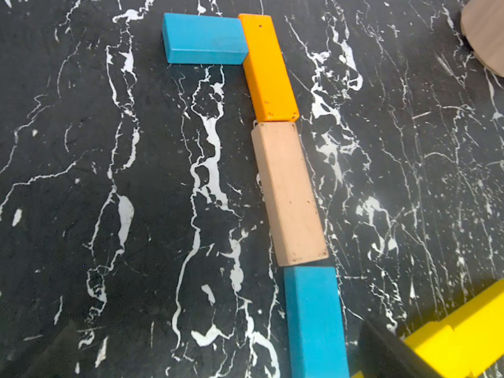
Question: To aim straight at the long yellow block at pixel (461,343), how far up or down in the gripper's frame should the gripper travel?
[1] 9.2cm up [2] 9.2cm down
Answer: [2]

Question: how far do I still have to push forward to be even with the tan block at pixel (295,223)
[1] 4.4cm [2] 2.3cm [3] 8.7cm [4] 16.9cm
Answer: [3]

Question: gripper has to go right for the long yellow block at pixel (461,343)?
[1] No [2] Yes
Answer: [2]

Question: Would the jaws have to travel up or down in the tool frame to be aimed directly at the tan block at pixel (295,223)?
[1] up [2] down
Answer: [2]

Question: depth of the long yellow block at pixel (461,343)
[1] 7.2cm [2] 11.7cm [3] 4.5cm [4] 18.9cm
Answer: [4]

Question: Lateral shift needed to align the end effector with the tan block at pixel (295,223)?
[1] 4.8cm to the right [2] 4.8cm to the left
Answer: [1]

